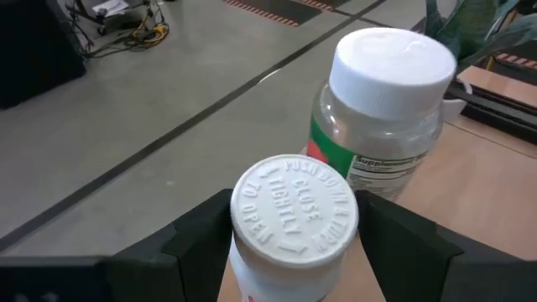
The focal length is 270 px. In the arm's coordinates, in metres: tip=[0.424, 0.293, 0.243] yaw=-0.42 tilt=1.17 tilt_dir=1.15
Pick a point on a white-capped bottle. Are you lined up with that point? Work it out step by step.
White-capped bottle: pixel (293, 209)
Spot straight below the gripper: (296, 200)
Error right in the image: about -0.003 m
Error up in the image: about -0.016 m
Image right, in the arm's axes = (cos(yaw), sin(yaw)) = (cos(-0.42), sin(-0.42)) = (0.913, -0.408)
Image up, in the arm's axes = (-sin(yaw), cos(yaw)) = (0.408, 0.913)
Move = error right * image right + error up * image up = -0.003 * (0.913, -0.408) + (-0.016) * (0.408, 0.913) = (-0.009, -0.013) m
New position = tip + move = (0.424, 0.293) + (-0.009, -0.013) = (0.415, 0.280) m
Length of the move = sqrt((-0.009)^2 + (-0.013)^2) = 0.016 m
Lined up (within 0.02 m)? 0.016 < 0.02, so yes
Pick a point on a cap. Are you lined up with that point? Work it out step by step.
Cap: pixel (293, 251)
Spot straight below the gripper: (296, 200)
Error right in the image: about -0.004 m
Error up in the image: about -0.029 m
Image right, in the arm's axes = (cos(yaw), sin(yaw)) = (cos(-0.42), sin(-0.42)) = (0.913, -0.408)
Image up, in the arm's axes = (-sin(yaw), cos(yaw)) = (0.408, 0.913)
Move = error right * image right + error up * image up = -0.004 * (0.913, -0.408) + (-0.029) * (0.408, 0.913) = (-0.015, -0.025) m
New position = tip + move = (0.424, 0.293) + (-0.015, -0.025) = (0.409, 0.268) m
Length of the move = sqrt((-0.015)^2 + (-0.025)^2) = 0.029 m
Lined up (within 0.02 m)? 0.029 >= 0.02, so no
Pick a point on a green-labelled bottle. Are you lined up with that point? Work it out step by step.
Green-labelled bottle: pixel (382, 109)
Spot straight below the gripper: (296, 200)
Error right in the image: about 0.035 m
Error up in the image: about 0.024 m
Image right, in the arm's axes = (cos(yaw), sin(yaw)) = (cos(-0.42), sin(-0.42)) = (0.913, -0.408)
Image up, in the arm's axes = (-sin(yaw), cos(yaw)) = (0.408, 0.913)
Move = error right * image right + error up * image up = 0.035 * (0.913, -0.408) + 0.024 * (0.408, 0.913) = (0.042, 0.008) m
New position = tip + move = (0.424, 0.293) + (0.042, 0.008) = (0.466, 0.301) m
Length of the move = sqrt(0.042^2 + 0.008^2) = 0.043 m
Lined up (within 0.02 m)? 0.043 >= 0.02, so no
